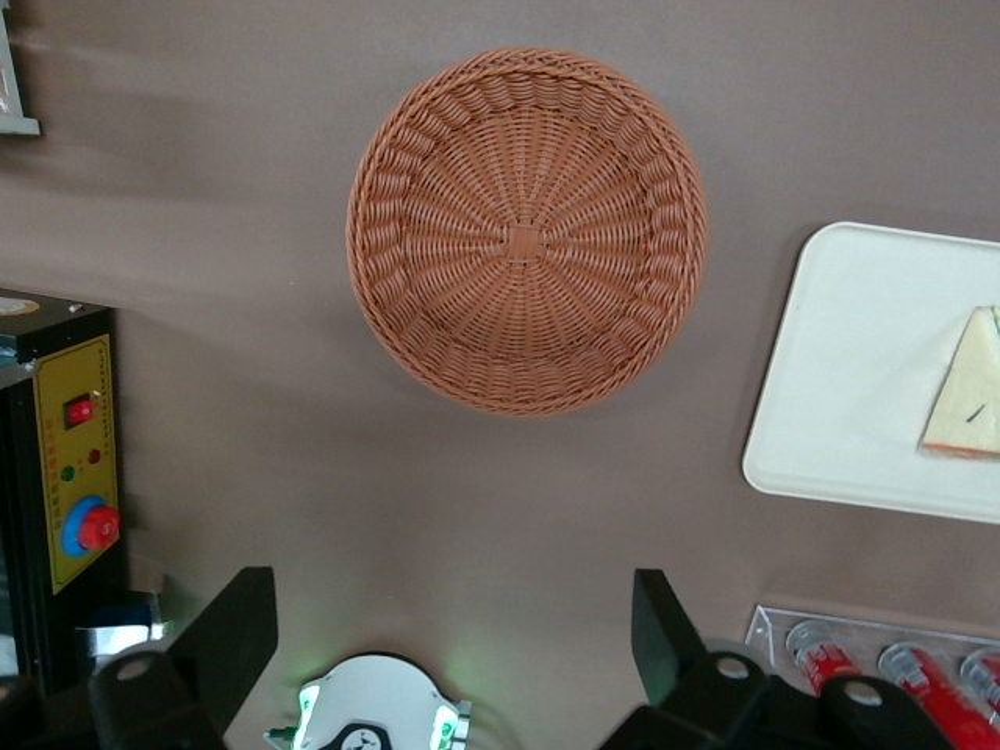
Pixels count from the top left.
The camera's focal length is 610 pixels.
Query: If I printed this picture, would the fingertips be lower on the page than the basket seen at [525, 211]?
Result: yes
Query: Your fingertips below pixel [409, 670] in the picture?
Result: no
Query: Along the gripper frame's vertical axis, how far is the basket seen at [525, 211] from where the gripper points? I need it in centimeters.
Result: up: 13.8
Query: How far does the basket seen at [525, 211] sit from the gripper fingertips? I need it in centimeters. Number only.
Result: 41.1
